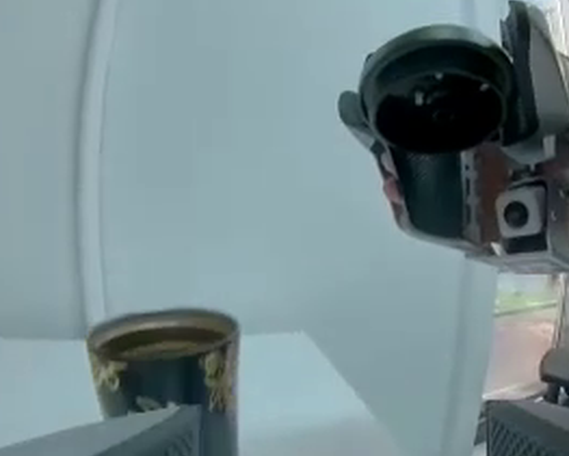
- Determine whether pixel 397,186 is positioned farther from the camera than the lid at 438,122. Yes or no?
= Yes.
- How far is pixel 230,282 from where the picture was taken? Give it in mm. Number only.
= 682
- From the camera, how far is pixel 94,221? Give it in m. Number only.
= 0.622
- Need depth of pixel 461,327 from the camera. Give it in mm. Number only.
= 778
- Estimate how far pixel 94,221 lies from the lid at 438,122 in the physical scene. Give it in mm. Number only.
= 652
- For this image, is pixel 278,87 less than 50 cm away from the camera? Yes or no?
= No.
